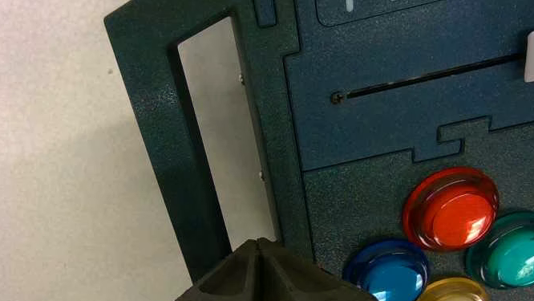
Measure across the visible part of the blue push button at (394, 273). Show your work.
Real span ≈ 2.8 cm
Endpoints: (362, 249), (421, 293)
Span in pixels = sqrt((421 - 362)^2 + (293 - 249)^2) = 74 px
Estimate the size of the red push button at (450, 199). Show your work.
Real span ≈ 2.9 cm
Endpoints: (450, 168), (450, 251)
Span in pixels = 251 - 168 = 83 px
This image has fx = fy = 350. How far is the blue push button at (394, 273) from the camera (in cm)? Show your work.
Depth = focal length * real span / span in pixels = 350 * 2.8 / 74 = 13.2 cm
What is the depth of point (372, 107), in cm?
10.3
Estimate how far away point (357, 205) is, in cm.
11.7
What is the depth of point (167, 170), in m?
0.11
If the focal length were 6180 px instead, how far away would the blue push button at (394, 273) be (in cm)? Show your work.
Depth = focal length * real span / span in pixels = 6180 * 2.8 / 74 = 233.8 cm
